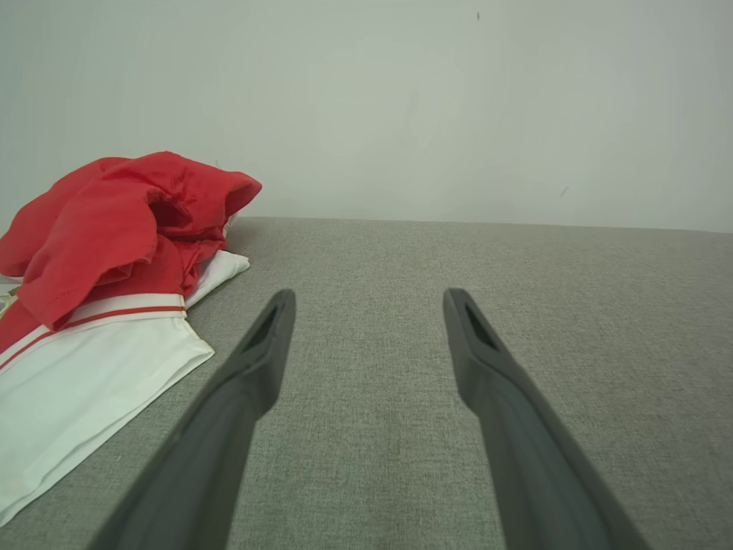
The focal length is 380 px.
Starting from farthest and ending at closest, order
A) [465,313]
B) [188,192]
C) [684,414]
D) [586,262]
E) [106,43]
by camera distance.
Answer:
[106,43] → [586,262] → [188,192] → [684,414] → [465,313]

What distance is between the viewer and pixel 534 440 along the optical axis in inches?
2.57

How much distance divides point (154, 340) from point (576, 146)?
600 millimetres

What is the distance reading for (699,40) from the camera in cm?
48.0

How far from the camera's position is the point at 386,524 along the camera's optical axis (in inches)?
6.63

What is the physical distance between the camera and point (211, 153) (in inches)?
22.38

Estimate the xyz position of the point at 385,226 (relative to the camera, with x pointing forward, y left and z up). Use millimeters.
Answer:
(424, -20, 55)

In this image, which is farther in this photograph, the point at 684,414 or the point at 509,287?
the point at 509,287

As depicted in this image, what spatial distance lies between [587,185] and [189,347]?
604 millimetres

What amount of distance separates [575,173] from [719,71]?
23.4cm

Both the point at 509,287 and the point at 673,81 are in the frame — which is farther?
the point at 673,81

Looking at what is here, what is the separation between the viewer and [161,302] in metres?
0.25

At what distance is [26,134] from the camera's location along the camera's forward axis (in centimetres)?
55.6

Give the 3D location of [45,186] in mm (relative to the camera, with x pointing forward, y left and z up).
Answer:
(598, 542, 148)

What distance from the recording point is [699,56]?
48.9 centimetres

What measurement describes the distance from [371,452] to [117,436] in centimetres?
13.8

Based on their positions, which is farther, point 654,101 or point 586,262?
point 654,101

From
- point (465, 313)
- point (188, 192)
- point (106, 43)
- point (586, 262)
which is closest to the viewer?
point (465, 313)

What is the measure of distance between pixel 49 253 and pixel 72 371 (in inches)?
3.21

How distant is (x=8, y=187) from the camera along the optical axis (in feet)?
1.97

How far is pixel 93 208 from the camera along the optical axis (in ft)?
0.80

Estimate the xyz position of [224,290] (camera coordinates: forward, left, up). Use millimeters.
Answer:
(306, 118, -13)

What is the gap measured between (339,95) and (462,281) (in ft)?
1.18
